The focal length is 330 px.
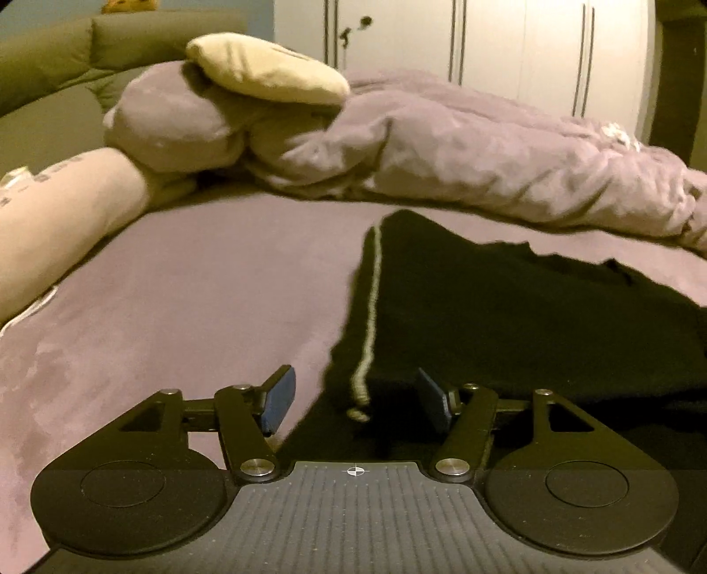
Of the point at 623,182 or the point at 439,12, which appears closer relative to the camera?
the point at 623,182

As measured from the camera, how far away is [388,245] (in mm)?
288

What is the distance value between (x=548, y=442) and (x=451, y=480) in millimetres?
27

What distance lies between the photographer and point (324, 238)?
40.3 centimetres

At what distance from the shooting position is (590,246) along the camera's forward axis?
0.407 meters

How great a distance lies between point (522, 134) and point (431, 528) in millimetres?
577

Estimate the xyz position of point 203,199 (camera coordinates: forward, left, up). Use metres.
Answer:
(0.494, 0.253, 0.151)

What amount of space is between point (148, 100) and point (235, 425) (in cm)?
51.5

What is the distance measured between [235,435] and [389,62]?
221.4cm

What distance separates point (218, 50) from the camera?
35.9 cm

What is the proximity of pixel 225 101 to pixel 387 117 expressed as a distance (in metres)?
0.245

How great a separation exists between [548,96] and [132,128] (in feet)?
6.905

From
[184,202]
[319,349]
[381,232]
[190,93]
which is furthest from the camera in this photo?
[184,202]

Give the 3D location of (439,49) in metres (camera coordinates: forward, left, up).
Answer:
(1.558, -0.512, 1.461)

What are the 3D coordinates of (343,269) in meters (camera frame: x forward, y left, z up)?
(0.353, 0.013, 0.022)

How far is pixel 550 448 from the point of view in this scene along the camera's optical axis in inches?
2.36

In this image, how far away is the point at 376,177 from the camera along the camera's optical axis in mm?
473

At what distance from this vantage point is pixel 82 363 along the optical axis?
8.86 inches

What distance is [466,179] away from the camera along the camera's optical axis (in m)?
0.433

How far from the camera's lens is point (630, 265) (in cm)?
36.6

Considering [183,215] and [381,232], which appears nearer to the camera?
[381,232]

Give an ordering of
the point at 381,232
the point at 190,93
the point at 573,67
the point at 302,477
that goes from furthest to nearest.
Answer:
the point at 573,67 → the point at 190,93 → the point at 381,232 → the point at 302,477

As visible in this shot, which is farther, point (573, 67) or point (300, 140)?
point (573, 67)
